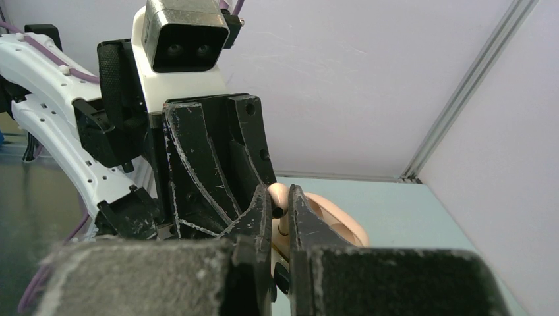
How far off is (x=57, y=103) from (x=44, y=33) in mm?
144

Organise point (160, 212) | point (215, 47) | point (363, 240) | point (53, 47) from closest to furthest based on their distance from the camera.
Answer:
point (363, 240)
point (215, 47)
point (160, 212)
point (53, 47)

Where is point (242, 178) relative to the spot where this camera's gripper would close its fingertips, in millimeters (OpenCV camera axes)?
(-26, -4, 45)

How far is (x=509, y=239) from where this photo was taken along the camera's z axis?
642 millimetres

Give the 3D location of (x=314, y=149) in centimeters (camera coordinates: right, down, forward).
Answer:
(9.3, -2.5, 82.2)

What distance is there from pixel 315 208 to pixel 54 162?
0.701 meters

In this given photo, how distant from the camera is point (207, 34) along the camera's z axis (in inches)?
6.40

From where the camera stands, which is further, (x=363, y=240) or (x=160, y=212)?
(x=160, y=212)

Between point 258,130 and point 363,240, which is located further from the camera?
point 258,130

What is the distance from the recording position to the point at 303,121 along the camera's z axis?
0.754 metres

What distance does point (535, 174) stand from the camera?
601mm

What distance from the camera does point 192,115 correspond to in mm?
167

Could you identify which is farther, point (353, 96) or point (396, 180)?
point (396, 180)

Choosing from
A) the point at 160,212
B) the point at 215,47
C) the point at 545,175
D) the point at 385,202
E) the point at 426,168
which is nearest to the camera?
the point at 215,47

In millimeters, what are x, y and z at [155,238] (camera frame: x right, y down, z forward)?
(-179, 113, 398)

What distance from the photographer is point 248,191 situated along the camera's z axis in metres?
0.192

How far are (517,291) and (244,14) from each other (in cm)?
83.5

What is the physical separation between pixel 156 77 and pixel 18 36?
1.041 feet

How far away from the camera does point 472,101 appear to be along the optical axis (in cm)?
75.5

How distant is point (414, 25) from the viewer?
0.640 m

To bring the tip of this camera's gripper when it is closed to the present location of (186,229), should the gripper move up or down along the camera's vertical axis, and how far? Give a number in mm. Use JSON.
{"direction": "down", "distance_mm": 29}

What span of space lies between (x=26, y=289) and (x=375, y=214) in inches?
27.08

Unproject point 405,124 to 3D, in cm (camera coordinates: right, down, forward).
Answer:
(35.8, -10.0, 82.2)

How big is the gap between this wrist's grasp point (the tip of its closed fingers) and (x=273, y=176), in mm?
42

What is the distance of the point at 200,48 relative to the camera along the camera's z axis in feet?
0.565

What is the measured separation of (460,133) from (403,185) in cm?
21.3

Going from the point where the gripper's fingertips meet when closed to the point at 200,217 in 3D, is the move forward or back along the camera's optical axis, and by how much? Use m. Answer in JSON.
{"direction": "forward", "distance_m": 0.038}
